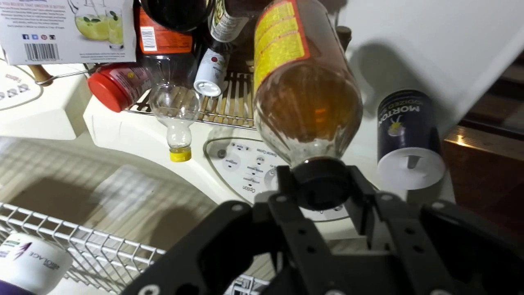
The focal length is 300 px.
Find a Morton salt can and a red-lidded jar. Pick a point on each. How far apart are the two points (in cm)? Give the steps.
Morton salt can: pixel (412, 167), depth ≈ 40.7 cm
Red-lidded jar: pixel (119, 83), depth ≈ 43.4 cm
Gap in the image plane ≈ 42.6 cm
Depth gap = 43.4 − 40.7 = 2.7 cm
Straight-line distance = √(gap in the image plane² + depth gap²) = √(42.6² + 2.7²) = 42.7 cm
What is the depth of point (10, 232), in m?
0.48
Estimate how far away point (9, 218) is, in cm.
44.9
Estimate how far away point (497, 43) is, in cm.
39.3
